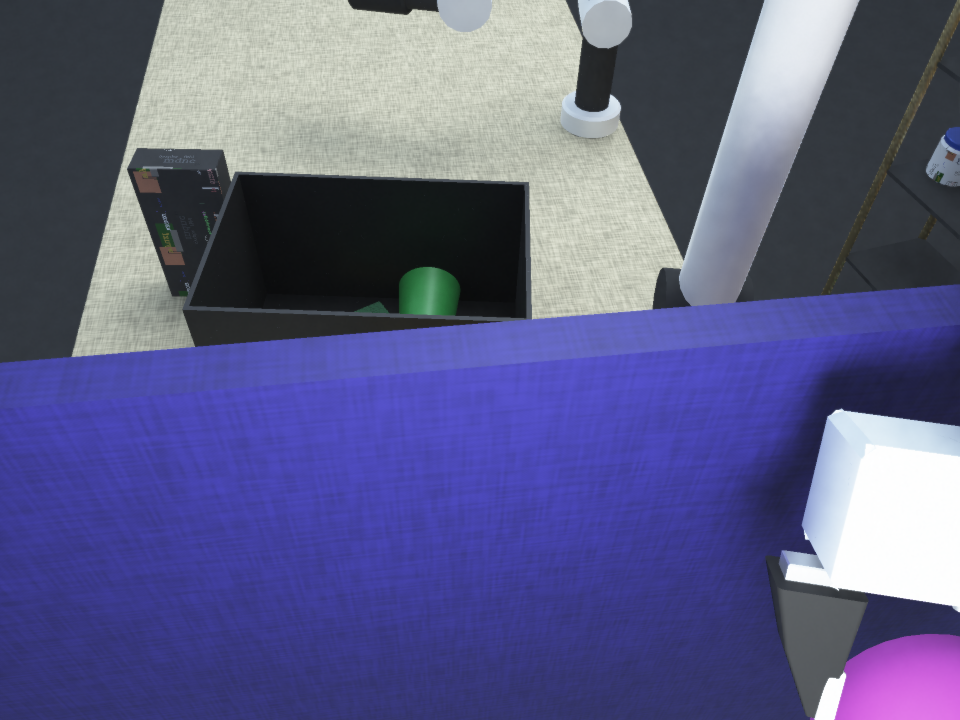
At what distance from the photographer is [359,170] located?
1.124 meters

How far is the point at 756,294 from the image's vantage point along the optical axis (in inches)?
91.66

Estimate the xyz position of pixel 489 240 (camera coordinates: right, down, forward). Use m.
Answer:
(0.010, -0.130, 0.885)

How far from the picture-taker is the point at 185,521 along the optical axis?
1.041 ft

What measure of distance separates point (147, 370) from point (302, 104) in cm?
105.1

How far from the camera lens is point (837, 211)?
2.593 meters

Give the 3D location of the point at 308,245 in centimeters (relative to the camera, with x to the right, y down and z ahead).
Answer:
(-18.9, -12.6, 89.7)

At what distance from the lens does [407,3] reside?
100.2 centimetres

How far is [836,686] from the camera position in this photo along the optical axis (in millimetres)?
273

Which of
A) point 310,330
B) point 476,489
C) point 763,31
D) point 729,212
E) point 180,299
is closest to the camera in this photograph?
point 476,489

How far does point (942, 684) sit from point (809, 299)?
5.38 inches

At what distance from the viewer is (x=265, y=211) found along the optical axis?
863 mm

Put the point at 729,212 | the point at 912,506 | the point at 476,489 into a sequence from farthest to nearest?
the point at 729,212 > the point at 476,489 > the point at 912,506

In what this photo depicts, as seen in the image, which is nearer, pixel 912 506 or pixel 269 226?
pixel 912 506

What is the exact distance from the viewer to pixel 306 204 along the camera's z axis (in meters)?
0.855

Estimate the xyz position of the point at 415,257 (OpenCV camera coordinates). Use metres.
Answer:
(-0.072, -0.114, 0.906)

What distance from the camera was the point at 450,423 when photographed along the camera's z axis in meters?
0.294

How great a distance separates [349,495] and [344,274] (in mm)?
635

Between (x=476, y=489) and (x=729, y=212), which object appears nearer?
(x=476, y=489)

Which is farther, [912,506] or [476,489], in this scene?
[476,489]

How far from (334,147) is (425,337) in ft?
3.099

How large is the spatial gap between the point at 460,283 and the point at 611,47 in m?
0.425

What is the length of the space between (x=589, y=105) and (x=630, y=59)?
224.5cm
